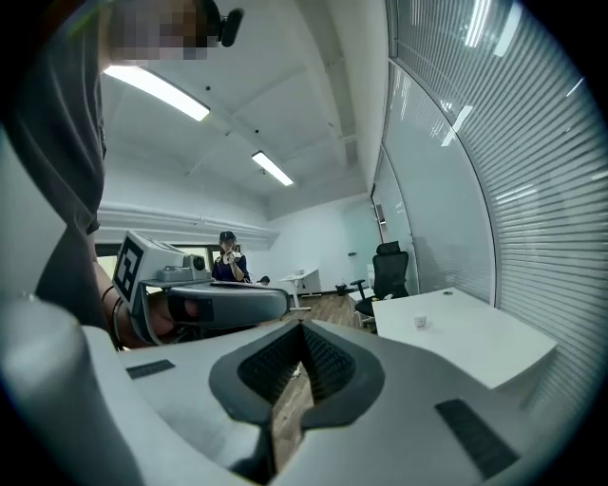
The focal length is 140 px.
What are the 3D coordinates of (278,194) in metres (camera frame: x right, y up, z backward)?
(-0.791, 1.680, -4.229)

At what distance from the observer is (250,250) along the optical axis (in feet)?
11.960

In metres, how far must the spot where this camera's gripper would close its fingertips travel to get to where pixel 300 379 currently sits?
1.559

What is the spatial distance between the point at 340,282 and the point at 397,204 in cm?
244.9

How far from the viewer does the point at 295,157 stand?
8.537ft

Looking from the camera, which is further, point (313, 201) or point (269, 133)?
point (313, 201)

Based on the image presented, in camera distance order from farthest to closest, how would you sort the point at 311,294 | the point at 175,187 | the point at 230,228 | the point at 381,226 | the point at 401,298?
the point at 311,294 > the point at 381,226 > the point at 230,228 > the point at 175,187 > the point at 401,298

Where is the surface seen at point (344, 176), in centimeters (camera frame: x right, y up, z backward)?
(106.7, 195.0, -354.8)

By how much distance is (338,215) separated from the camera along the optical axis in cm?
359.0

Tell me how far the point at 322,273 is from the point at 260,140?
3306mm

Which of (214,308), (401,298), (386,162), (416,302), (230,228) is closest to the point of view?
(214,308)

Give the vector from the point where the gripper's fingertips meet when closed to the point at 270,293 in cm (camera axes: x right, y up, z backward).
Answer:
(-2.2, 1.5, -1.1)

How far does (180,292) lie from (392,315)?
0.870m

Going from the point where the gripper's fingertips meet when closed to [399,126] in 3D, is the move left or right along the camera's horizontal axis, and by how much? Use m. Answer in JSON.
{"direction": "right", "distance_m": 0.839}

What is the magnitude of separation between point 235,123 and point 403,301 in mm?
2827

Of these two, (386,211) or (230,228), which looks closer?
(386,211)

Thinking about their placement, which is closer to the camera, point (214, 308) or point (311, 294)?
point (214, 308)

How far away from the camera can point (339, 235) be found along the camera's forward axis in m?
3.579

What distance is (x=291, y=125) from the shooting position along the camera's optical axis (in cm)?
206.4

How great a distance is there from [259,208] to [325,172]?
7.050 feet

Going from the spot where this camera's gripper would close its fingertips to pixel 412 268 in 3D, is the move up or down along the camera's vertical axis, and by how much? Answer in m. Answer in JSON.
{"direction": "down", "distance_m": 0.176}

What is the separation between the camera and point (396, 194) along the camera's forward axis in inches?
60.52

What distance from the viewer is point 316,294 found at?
12.355 ft

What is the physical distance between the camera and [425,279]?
1185 millimetres

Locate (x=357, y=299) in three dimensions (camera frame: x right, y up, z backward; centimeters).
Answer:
(74.6, -71.5, -189.7)

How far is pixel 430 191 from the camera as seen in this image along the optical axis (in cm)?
82.1

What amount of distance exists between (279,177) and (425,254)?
267.2cm
